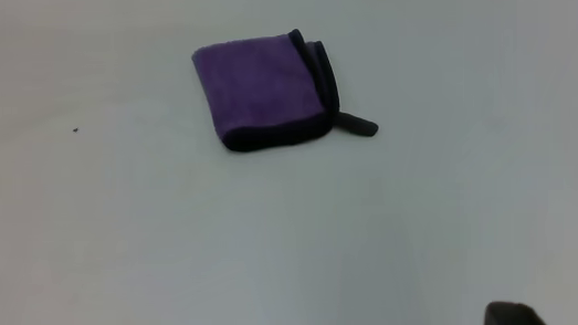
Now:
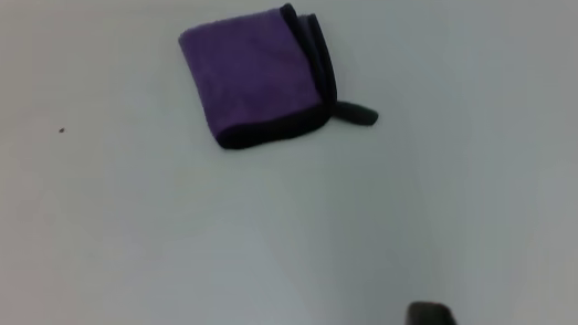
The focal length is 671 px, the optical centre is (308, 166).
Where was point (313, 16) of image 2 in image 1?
[319, 42]
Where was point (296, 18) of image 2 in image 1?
[304, 43]
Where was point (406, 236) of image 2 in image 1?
[404, 235]
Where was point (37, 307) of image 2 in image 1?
[34, 290]
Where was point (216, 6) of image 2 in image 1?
[229, 32]
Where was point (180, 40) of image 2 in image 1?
[193, 57]
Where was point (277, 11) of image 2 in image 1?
[286, 36]
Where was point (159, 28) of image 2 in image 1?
[175, 49]
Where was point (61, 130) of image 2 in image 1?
[74, 129]
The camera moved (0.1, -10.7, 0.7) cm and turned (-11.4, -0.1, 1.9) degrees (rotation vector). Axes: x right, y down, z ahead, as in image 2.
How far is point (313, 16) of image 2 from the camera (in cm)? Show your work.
Same point in image 1: (319, 42)
Lens distortion: small
Corrected for the turn = (319, 42) rotated by (11.4, 0.1, -1.9) degrees = (314, -104)
Disparity in y = -104 - 16 = -120 px
Pixels from centre = -104 - 166 = -270 px
Depth = (focal length * move down - pixels from centre * move ahead) / disparity = (671 * (-10.7) - (-270) * 0.7) / (-120) = (-7179.7 - (-189)) / (-120) = -6990.7 / (-120) = 58.3 cm
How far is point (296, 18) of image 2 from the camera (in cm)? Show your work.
Same point in image 1: (304, 43)
Lens distortion: small
Corrected for the turn = (304, 43) rotated by (11.4, 0.1, -1.9) degrees = (298, -102)
Disparity in y = -102 - 18 = -120 px
Pixels from centre = -102 - 166 = -268 px
Depth = (focal length * move down - pixels from centre * move ahead) / disparity = (671 * (-10.7) - (-268) * 0.7) / (-120) = (-7179.7 - (-187.6)) / (-120) = -6992.1 / (-120) = 58.3 cm
